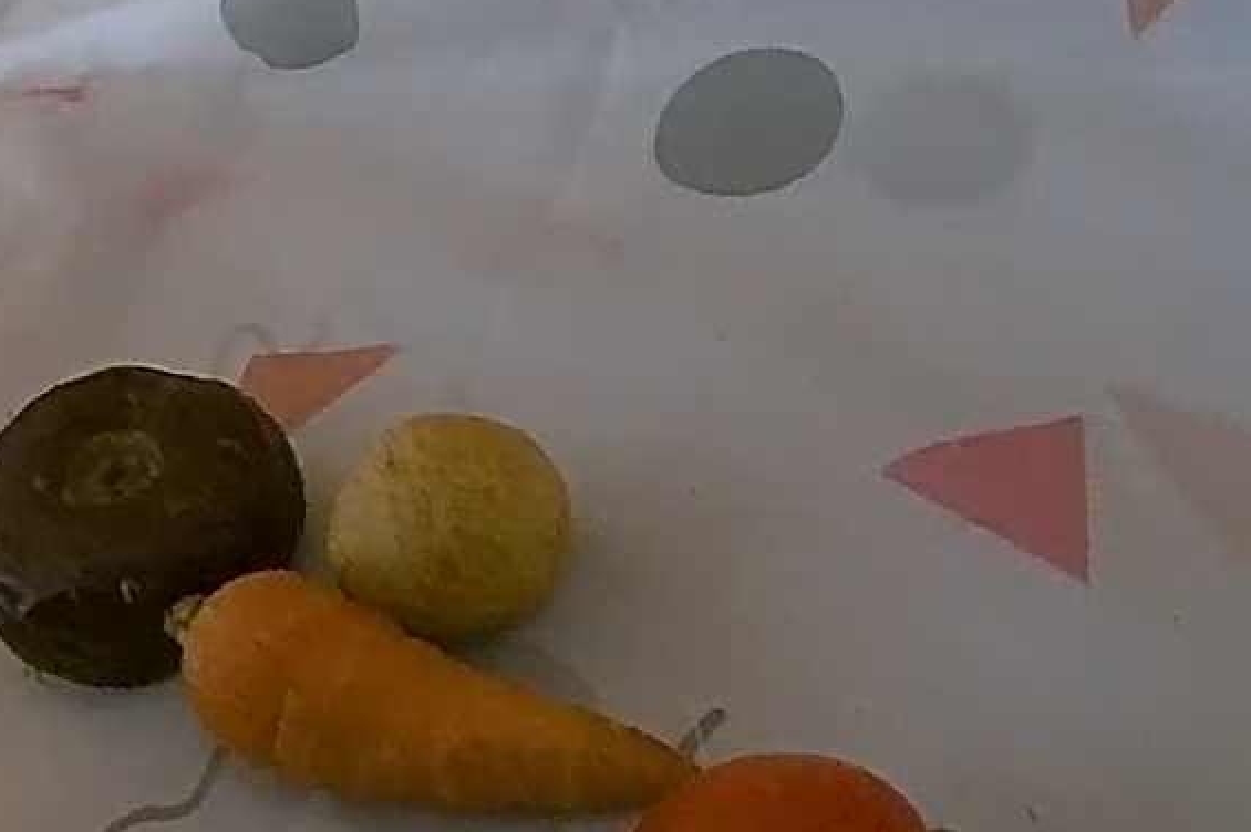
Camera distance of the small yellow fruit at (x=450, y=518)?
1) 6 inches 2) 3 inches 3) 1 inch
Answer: 1) 6 inches
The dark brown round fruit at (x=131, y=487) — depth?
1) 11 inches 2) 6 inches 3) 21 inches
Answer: 2) 6 inches
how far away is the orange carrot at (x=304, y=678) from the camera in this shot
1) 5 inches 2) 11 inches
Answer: 1) 5 inches
